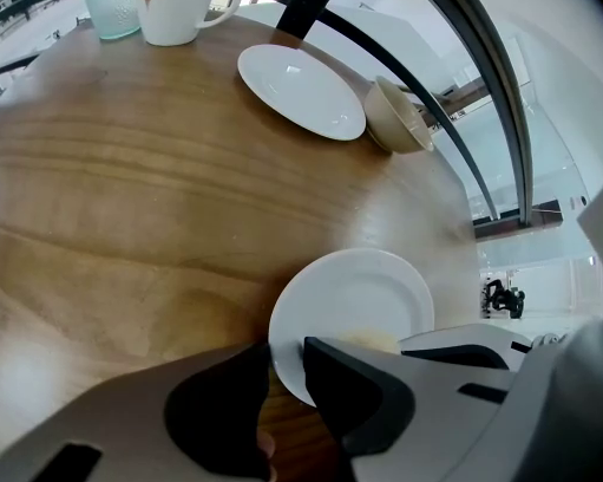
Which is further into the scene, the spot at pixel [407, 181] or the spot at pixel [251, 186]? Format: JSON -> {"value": "spot at pixel [407, 181]"}
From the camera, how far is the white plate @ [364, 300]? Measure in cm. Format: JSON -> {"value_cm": 13.5}
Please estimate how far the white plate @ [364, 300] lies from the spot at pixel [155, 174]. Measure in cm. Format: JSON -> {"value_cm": 17.1}
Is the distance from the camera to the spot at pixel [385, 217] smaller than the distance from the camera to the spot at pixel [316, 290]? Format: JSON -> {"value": false}
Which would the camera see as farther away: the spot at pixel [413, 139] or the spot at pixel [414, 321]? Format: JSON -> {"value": "spot at pixel [413, 139]"}
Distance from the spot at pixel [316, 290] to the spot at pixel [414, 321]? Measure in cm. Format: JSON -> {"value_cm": 10.8}
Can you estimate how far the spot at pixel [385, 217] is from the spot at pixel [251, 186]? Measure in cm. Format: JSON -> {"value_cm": 14.1}
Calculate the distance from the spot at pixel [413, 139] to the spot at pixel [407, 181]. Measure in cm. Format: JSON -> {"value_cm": 7.5}
